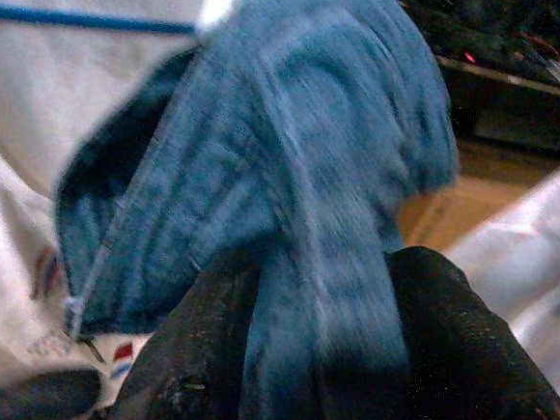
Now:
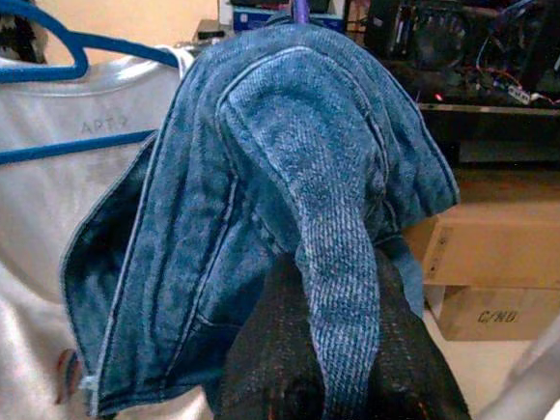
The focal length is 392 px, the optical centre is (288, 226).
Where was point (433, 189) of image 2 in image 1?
moved
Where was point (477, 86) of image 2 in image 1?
[516, 54]
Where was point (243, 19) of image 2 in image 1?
out of view
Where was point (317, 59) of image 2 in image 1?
moved
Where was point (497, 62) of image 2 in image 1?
[547, 32]
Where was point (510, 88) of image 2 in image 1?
[549, 62]
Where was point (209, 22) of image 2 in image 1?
out of view
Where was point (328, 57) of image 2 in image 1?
moved
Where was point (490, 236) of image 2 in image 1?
[485, 212]
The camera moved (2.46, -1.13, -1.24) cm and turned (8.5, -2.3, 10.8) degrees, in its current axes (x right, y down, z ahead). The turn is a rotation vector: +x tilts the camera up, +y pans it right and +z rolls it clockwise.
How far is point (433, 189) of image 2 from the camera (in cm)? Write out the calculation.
Same point in image 1: it moved, so can't triangulate
Estimated depth ≈ 12.7 cm
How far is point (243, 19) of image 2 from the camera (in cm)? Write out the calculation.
Same point in image 1: out of view, so can't triangulate
Estimated depth ≈ 90.1 cm
